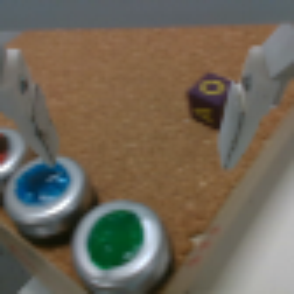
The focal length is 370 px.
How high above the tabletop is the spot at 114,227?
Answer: 3.9 centimeters
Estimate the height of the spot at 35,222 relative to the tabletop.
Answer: 3.7 centimeters
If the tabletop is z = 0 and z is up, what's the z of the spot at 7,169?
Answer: 3.5 centimeters
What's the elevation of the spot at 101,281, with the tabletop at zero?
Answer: 3.2 centimeters
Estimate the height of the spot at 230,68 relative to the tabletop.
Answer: 0.0 centimeters
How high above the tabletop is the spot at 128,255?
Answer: 3.7 centimeters
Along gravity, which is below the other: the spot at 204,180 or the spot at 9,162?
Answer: The spot at 204,180
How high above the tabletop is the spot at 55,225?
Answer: 3.0 centimeters
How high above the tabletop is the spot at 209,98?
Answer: 3.5 centimeters
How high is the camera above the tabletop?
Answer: 26.2 centimeters
